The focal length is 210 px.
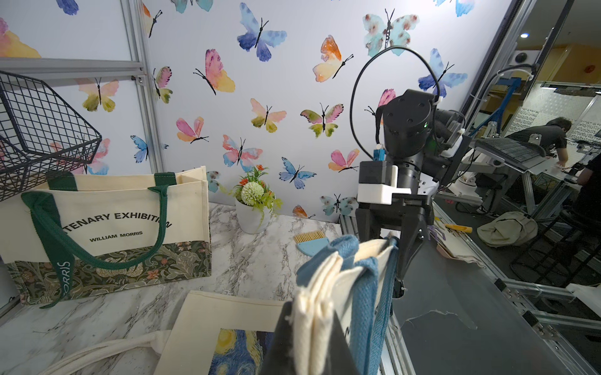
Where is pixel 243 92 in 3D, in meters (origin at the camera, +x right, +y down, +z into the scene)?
(-0.194, -0.304, 0.687)

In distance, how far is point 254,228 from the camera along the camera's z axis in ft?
2.200

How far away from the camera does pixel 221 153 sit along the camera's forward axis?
77.6 cm

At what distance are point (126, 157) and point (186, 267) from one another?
15.75 inches

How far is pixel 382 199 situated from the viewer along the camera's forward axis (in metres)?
0.220

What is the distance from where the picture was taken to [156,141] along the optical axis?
732 mm

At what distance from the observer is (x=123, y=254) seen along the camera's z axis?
0.428 metres

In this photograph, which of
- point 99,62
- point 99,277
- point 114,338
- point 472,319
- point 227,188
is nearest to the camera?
point 114,338

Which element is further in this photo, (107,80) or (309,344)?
(107,80)

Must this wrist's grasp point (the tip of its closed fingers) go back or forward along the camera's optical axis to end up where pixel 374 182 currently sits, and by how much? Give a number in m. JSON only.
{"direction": "forward", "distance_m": 0.129}

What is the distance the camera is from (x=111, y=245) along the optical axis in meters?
0.408

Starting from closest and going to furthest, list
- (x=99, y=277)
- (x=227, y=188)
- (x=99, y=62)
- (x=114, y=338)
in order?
(x=114, y=338), (x=99, y=277), (x=99, y=62), (x=227, y=188)

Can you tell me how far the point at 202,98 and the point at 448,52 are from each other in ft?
2.555

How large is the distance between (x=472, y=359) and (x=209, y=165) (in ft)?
3.067

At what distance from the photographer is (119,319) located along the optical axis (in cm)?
42.4

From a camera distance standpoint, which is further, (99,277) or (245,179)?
(245,179)

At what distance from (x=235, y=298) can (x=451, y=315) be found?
0.590m

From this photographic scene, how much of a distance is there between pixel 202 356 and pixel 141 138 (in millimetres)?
637

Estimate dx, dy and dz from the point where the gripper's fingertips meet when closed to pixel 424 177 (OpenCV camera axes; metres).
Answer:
(0.181, -0.069, 0.220)

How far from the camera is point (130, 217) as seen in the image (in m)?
0.406

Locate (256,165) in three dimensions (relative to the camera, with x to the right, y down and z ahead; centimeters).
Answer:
(-17.6, -9.2, 79.3)

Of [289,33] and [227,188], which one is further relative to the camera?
[227,188]

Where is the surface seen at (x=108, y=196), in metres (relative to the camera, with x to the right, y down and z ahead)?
(-0.346, 0.008, 0.374)

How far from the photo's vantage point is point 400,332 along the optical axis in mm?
515

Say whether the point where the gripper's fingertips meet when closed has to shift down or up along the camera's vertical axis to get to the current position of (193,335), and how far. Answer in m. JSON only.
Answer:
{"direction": "down", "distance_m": 0.223}

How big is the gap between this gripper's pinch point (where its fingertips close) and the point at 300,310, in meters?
0.029

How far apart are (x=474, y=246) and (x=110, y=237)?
120.7cm
